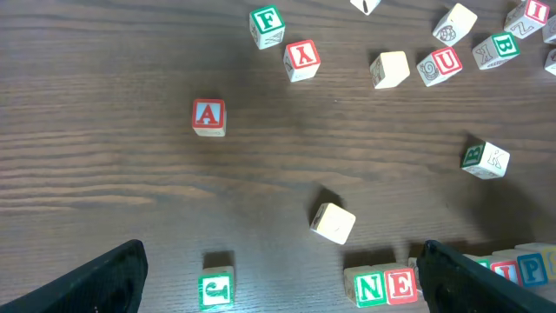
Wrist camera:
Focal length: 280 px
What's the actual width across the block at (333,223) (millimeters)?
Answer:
roughly 35 millimeters
